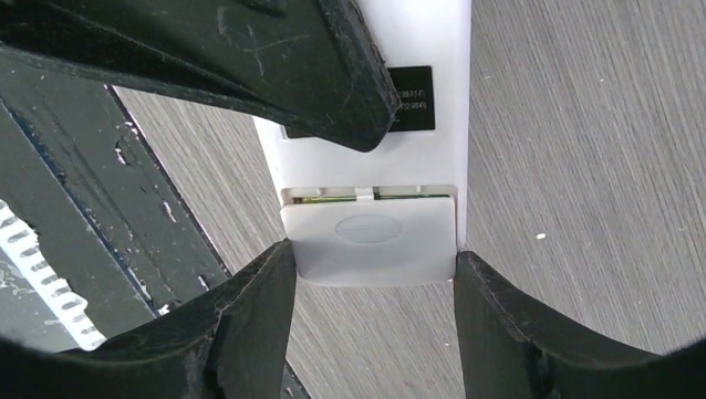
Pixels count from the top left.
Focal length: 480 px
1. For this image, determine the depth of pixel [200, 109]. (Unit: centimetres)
About 28.2 centimetres
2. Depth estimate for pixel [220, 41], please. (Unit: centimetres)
About 9.2 centimetres
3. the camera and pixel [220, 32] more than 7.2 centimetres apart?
Yep
